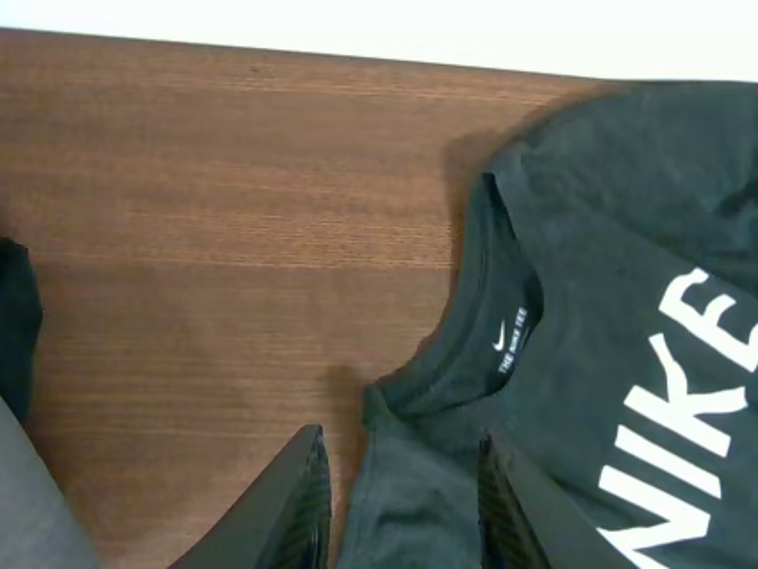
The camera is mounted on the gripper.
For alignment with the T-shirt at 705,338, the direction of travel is right.
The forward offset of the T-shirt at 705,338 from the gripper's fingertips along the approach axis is 0.268 m.
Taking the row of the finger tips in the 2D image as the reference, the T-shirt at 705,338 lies above it.
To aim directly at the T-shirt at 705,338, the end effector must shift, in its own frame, down.
